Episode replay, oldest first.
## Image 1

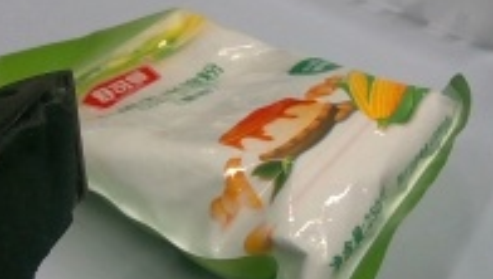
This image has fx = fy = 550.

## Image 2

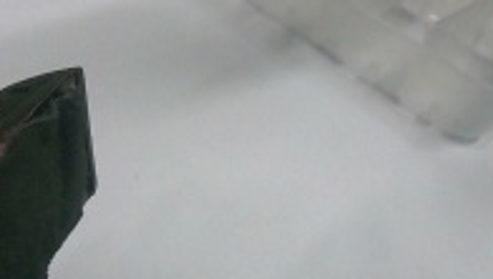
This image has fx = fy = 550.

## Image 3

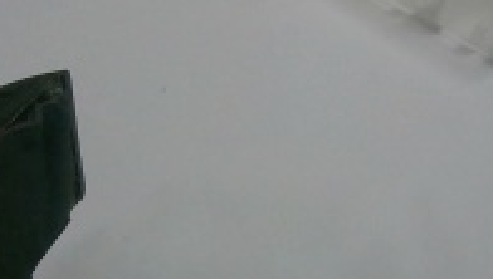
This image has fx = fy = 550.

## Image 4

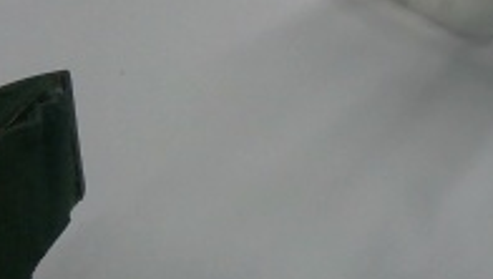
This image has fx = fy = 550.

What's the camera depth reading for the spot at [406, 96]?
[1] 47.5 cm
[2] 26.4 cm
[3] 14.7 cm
2
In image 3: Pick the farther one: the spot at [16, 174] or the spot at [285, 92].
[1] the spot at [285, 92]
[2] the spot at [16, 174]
1
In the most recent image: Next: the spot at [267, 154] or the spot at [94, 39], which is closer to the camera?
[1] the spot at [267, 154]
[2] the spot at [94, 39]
1
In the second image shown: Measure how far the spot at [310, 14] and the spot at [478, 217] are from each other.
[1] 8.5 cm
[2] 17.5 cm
2
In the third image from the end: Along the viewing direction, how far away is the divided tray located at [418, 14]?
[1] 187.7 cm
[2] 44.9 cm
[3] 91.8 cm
2
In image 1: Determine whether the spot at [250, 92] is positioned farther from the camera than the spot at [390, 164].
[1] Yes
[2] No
1
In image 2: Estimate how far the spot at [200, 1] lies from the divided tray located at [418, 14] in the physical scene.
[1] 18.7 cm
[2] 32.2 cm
1
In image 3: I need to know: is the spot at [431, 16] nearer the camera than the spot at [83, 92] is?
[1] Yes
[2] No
2
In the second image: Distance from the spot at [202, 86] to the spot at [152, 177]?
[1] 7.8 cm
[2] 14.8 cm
1
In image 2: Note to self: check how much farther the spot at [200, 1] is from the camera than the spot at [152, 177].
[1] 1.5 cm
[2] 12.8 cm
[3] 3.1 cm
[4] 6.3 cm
2
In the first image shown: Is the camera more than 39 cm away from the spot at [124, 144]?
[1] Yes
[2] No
2
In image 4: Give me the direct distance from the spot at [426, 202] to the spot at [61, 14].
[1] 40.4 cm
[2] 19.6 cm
2
